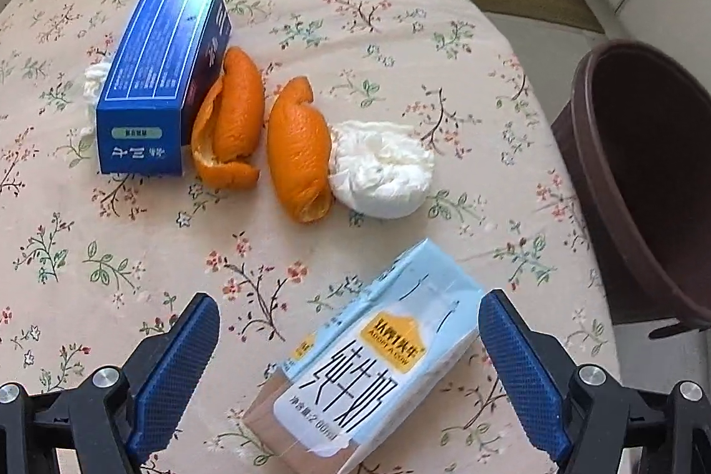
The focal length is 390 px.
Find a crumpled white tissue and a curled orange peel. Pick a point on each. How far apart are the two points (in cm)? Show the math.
Crumpled white tissue: at (385, 175), depth ≈ 18.6 cm
Curled orange peel: at (301, 160), depth ≈ 19.4 cm
Offset in the image plane ≈ 4.3 cm
Depth offset = 19.4 - 18.6 = 0.8 cm
Distance = sqrt(offset in the image plane^2 + depth offset^2) = sqrt(4.3^2 + 0.8^2) = 4.4 cm
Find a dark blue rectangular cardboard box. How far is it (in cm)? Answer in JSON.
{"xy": [157, 85], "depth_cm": 19.0}
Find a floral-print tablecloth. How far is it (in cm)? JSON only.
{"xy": [45, 260], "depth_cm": 18.6}
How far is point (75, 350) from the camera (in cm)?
16.9
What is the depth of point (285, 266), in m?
0.200
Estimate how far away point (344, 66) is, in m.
0.254
